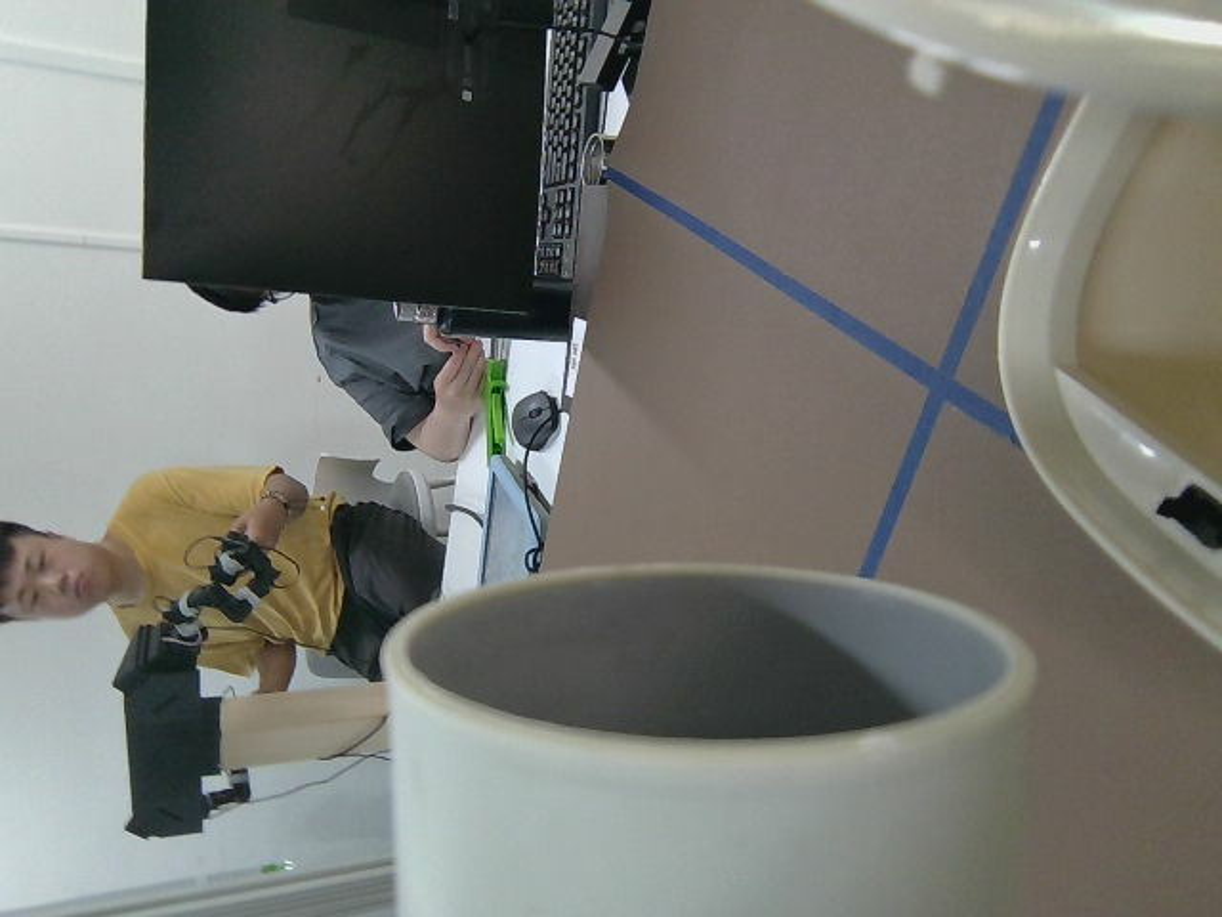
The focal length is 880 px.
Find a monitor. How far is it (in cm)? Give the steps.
Location: (344, 153)
Opposite edges: (143, 148), (538, 155)
Apparent size = √((538 − 143)² + (155 − 148)²) = 395 px
Actual size ≈ 31.4 cm
Depth = focal length × actual size ÷ apparent size = 880 × 31.4 ÷ 395 = 70.0 cm
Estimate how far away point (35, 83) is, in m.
2.12
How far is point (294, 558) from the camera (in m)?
2.02
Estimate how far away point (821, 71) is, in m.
0.47
